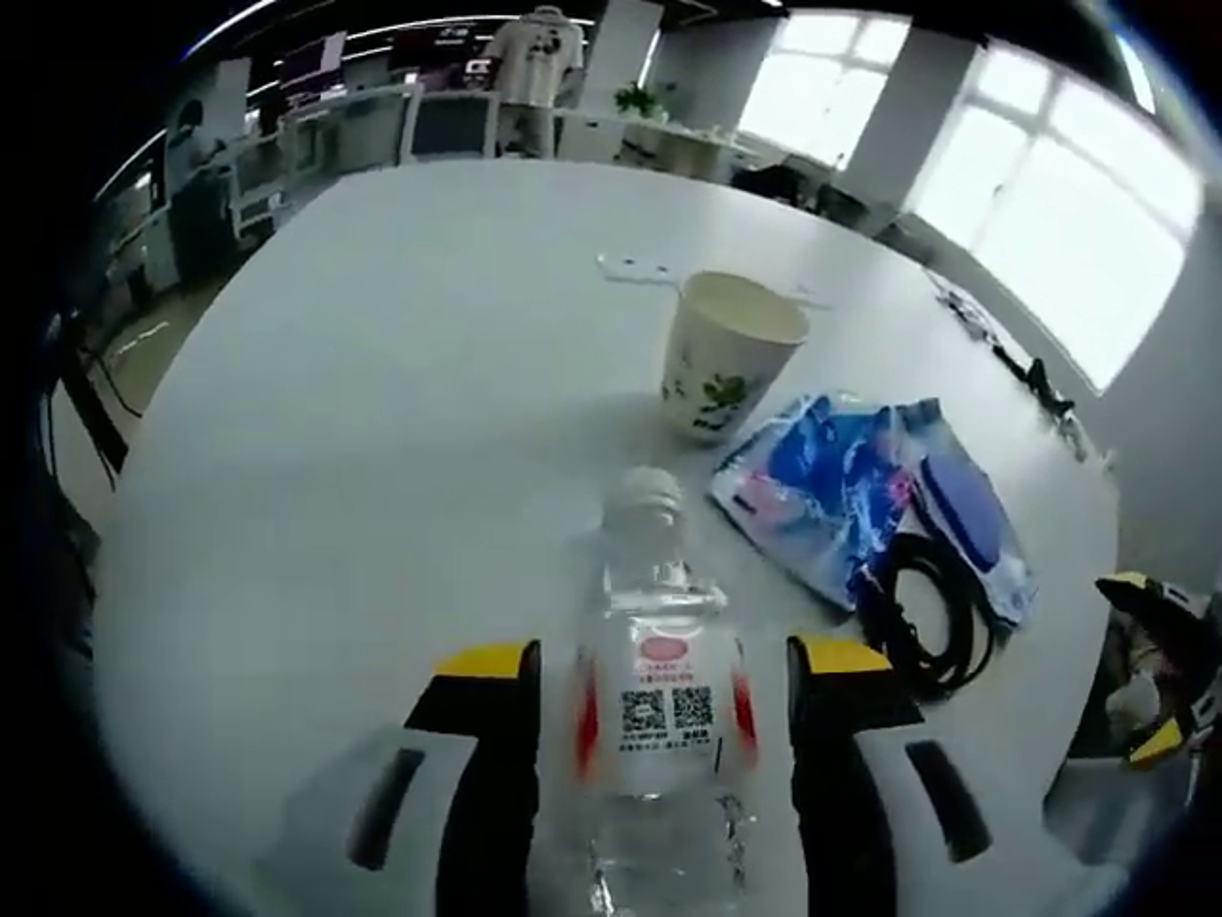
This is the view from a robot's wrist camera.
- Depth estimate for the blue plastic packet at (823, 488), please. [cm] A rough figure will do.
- 20 centimeters
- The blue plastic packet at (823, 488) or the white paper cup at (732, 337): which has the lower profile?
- the blue plastic packet
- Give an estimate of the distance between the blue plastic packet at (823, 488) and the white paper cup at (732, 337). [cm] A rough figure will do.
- 10 centimeters
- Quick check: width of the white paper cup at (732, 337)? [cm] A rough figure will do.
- 6 centimeters
